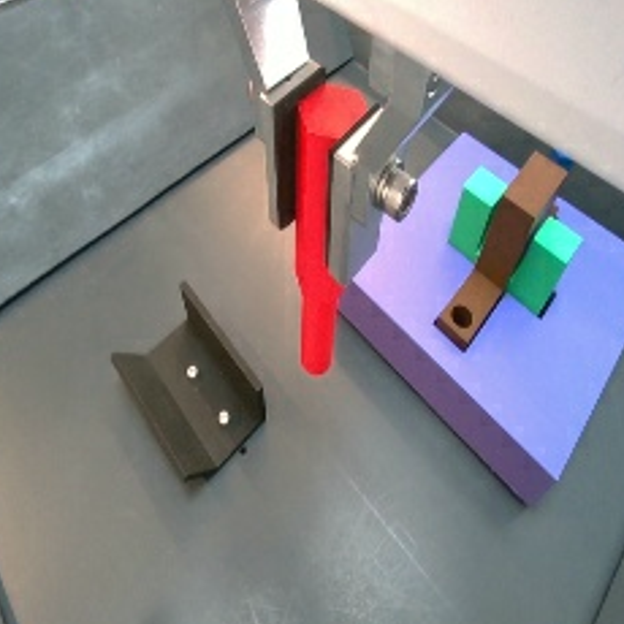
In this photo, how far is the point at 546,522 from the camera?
0.363 m

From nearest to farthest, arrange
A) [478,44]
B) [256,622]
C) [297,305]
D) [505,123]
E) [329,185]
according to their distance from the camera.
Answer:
[478,44] → [329,185] → [256,622] → [297,305] → [505,123]

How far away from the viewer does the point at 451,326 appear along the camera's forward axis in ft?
1.228

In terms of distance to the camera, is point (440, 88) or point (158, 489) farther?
point (158, 489)

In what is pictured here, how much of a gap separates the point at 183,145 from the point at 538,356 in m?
0.444

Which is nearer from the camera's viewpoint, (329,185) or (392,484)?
(329,185)

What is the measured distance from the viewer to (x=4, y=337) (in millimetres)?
429

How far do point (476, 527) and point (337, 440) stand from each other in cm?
12.9

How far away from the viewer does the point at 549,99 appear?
6.2 cm

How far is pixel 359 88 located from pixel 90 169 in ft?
1.281

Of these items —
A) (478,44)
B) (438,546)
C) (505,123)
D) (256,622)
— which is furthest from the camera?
(505,123)

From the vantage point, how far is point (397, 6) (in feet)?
0.241

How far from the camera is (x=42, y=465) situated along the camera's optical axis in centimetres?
37.0

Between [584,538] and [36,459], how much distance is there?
0.481 meters

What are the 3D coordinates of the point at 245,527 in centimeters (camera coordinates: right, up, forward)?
(-5.6, -13.7, 35.3)

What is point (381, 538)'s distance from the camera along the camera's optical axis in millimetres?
353

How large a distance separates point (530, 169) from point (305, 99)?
0.986 ft

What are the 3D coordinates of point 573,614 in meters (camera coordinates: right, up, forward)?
(0.204, -0.177, 0.332)

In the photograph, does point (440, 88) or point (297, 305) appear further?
point (297, 305)

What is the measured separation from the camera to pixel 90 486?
1.194ft

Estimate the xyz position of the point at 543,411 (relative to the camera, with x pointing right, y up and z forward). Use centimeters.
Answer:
(19.0, -6.1, 35.0)

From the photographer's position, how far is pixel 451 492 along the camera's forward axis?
0.372 metres

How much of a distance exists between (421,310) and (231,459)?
201mm
